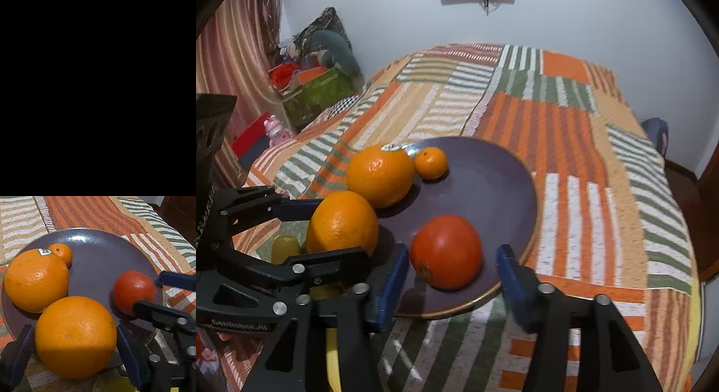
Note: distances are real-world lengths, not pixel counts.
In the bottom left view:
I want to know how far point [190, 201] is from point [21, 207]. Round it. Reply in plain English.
About 201cm, straight-line.
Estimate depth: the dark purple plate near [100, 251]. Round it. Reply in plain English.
Looks like 21cm.
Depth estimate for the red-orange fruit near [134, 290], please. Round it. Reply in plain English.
Approximately 15cm.
